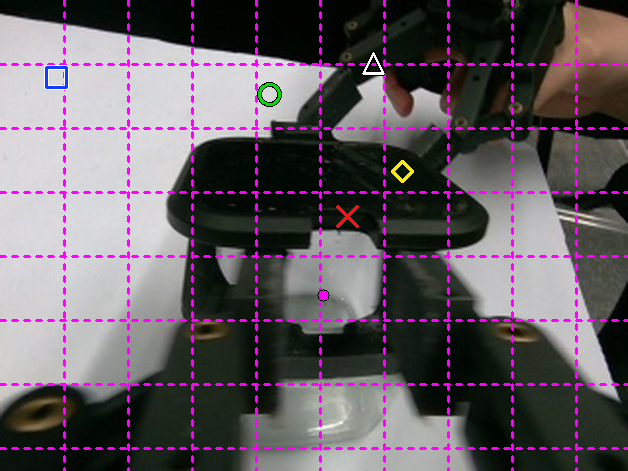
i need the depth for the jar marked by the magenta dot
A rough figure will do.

0.22 m

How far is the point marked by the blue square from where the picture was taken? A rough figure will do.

0.32 m

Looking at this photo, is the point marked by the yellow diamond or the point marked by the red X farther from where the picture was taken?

the point marked by the yellow diamond

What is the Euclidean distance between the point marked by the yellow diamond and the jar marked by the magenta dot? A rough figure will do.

0.10 m

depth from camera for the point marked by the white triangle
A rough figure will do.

0.24 m

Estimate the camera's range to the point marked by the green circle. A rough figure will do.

0.34 m

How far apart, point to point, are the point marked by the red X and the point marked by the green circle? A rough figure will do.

0.27 m

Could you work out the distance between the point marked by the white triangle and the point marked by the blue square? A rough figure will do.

0.25 m

